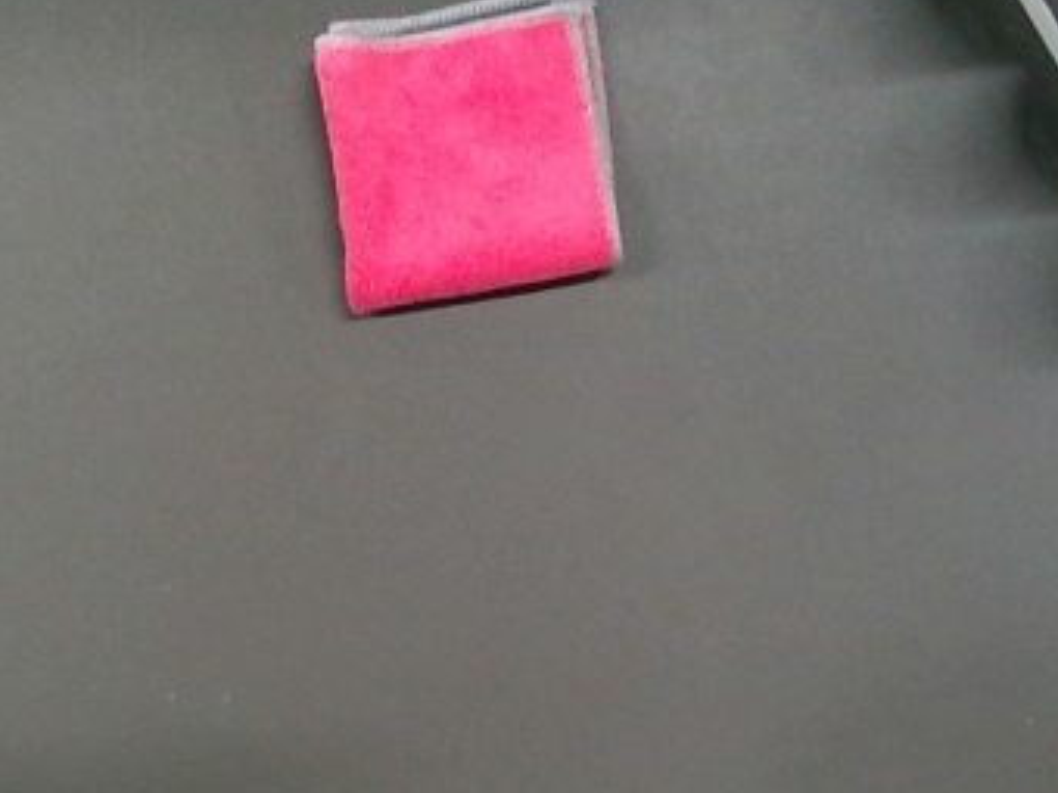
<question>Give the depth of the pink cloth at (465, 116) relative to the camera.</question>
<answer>I'd estimate 51cm.</answer>
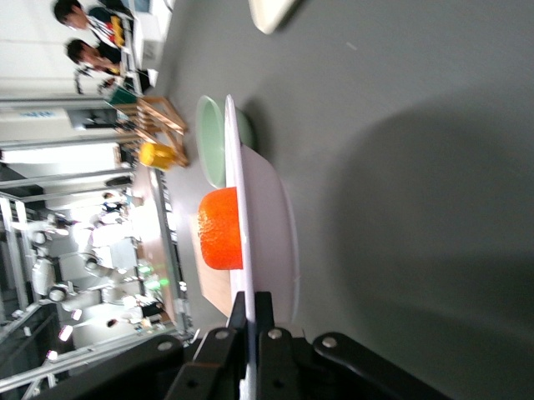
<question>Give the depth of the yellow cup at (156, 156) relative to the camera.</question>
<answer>I'd estimate 88cm.</answer>
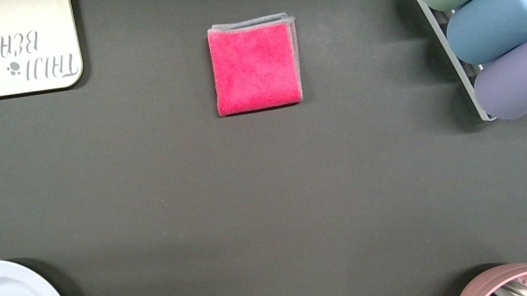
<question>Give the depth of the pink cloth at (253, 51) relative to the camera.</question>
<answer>I'd estimate 50cm.</answer>
